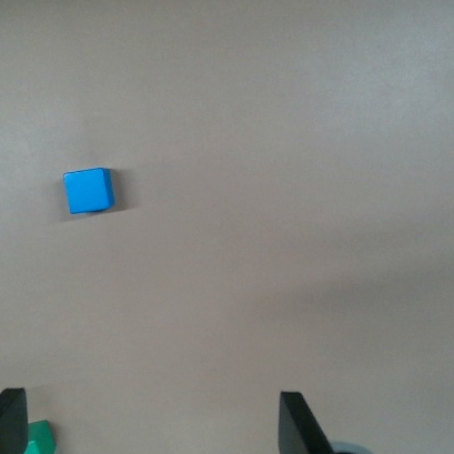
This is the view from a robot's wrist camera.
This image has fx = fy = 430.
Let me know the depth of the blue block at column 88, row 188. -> roughly 51.2 centimeters
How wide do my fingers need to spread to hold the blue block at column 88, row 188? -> roughly 5.5 centimeters
